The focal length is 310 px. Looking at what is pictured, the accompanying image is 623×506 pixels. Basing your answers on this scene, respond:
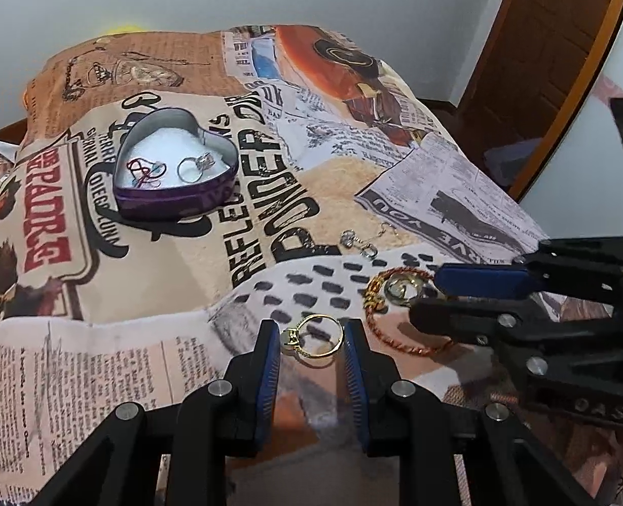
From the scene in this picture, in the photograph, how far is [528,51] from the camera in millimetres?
1237

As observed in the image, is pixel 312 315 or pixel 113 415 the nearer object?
pixel 113 415

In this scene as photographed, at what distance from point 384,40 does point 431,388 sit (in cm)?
181.7

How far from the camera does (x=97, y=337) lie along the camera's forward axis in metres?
0.139

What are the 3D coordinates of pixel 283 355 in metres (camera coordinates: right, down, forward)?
(-0.012, 0.045, 0.131)

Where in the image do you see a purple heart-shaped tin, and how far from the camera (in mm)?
(176, 168), 219 mm

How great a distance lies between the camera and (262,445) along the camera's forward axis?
0.069 meters

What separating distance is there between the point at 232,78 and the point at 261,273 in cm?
44.3

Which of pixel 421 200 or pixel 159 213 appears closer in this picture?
pixel 159 213

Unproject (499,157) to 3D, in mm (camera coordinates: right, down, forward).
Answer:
(1039, -526, 1440)

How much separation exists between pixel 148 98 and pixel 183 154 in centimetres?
17.1

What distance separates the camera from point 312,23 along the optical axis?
119.2 centimetres

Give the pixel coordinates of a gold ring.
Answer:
[313,341]

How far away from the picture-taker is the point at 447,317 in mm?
127

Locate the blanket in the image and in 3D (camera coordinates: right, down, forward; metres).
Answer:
(84,381), at (-0.115, 0.065, 0.117)

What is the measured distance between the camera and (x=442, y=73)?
174.1 cm

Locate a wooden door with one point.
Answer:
(551, 37)

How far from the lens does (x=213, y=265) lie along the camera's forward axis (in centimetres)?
19.9

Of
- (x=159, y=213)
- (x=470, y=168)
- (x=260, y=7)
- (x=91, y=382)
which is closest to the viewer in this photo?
(x=91, y=382)

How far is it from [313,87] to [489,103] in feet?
5.702

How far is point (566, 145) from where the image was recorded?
84.3 centimetres
